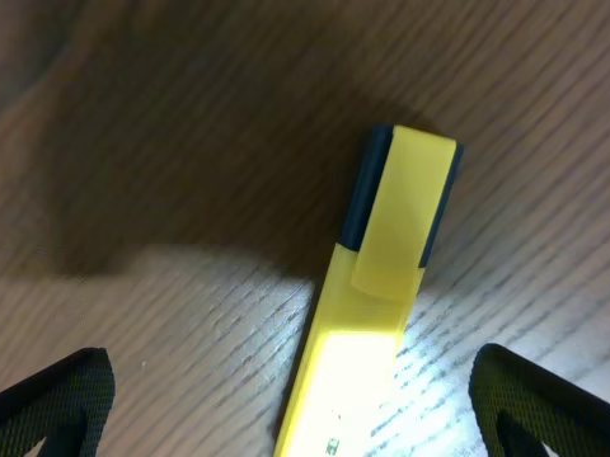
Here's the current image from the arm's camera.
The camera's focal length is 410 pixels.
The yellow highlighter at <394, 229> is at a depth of 103 mm.
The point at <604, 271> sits 121 mm from the camera.
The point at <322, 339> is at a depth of 116 mm.
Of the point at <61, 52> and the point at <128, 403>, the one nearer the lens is the point at <61, 52>.
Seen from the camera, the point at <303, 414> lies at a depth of 123 mm.
